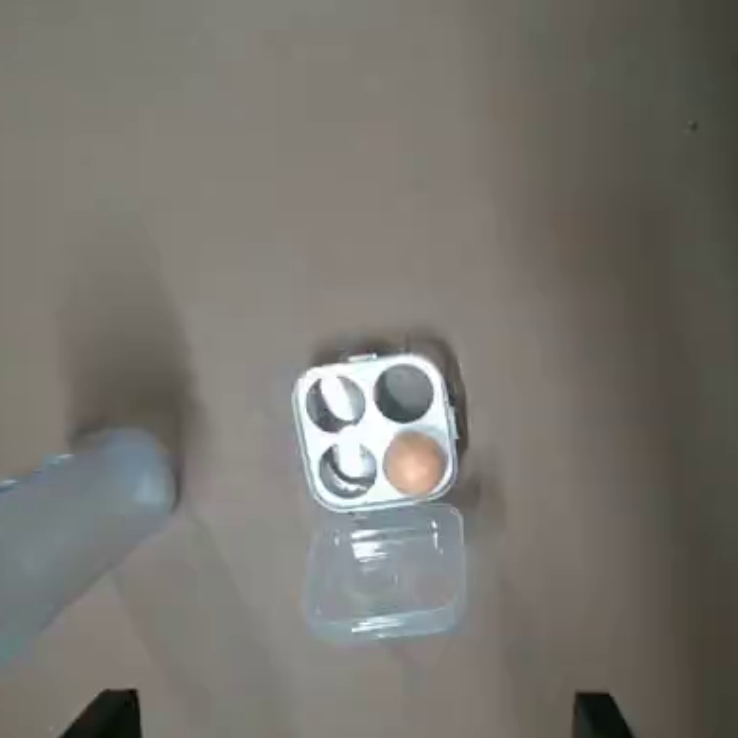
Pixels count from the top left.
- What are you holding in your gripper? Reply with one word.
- Nothing
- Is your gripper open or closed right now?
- It is open, with its two dark fingertips wide apart.
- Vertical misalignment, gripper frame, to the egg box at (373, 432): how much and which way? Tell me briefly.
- It's 0.028m up.
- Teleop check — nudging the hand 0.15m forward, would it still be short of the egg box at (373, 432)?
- Yes.
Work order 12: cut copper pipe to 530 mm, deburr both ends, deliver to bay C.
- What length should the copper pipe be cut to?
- 530 mm
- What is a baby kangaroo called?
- A joey
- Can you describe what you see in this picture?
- A small four-slot egg holder with its clear lid open and one brown egg inside sits on a plain brownish surface, with a greyish-blue rounded object at the left.
